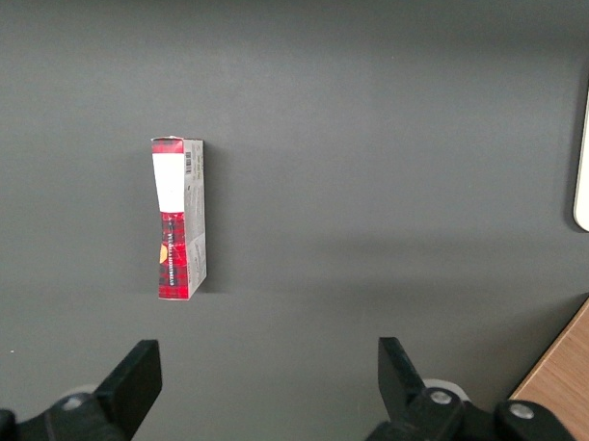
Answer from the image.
depth to the spot at pixel (193, 65) - 0.50 m
distance from camera to the spot at pixel (214, 23) - 0.49 m
Euclidean distance the spot at pixel (108, 307) to the spot at pixel (423, 147) - 0.52 m
